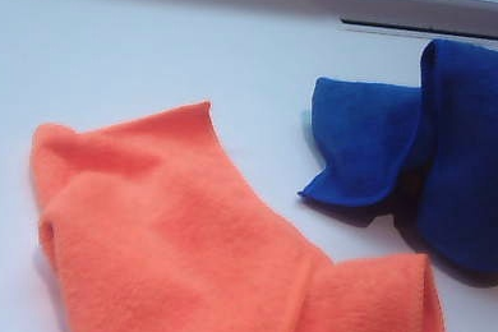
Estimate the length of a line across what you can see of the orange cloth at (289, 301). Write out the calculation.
Physical size ~ 14.7 cm
Opposite edges: (68, 325), (433, 286)
Apparent size = sqrt((433 - 68)**2 + (325 - 286)**2) = 367 px
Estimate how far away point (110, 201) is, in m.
0.301
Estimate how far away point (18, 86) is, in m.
0.400
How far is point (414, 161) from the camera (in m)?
0.333
